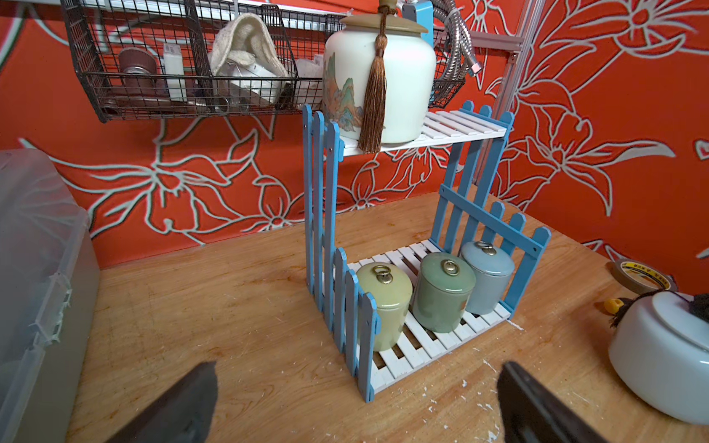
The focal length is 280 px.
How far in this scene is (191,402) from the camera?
8.4cm

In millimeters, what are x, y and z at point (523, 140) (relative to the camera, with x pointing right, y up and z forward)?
(511, 230, 852)

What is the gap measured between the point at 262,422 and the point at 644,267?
0.808 metres

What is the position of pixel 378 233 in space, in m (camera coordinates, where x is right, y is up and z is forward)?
(0.057, -0.024, 0.660)

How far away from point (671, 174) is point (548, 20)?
1.499ft

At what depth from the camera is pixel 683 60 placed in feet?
1.820

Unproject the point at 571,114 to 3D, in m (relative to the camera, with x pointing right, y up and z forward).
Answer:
(0.567, 0.262, 0.734)

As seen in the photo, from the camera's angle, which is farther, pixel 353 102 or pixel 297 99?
pixel 297 99

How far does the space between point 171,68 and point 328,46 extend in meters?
0.179

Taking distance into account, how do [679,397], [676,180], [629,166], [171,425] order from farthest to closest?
[629,166], [676,180], [679,397], [171,425]

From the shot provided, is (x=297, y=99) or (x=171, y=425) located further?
(x=297, y=99)

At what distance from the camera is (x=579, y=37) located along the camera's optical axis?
0.687 metres

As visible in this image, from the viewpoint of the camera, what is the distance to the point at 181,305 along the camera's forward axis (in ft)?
1.480

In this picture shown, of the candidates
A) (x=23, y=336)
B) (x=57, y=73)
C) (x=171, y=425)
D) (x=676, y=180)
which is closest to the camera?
(x=171, y=425)

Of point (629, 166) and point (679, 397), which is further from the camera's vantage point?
point (629, 166)

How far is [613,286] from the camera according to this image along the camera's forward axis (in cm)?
58.0

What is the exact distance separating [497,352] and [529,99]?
0.709 m

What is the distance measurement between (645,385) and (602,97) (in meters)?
0.601

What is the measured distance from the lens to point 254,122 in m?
0.546

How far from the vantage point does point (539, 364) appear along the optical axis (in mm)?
425

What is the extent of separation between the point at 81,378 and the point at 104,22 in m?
0.433

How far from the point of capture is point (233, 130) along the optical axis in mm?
533

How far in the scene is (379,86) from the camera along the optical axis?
0.266 m
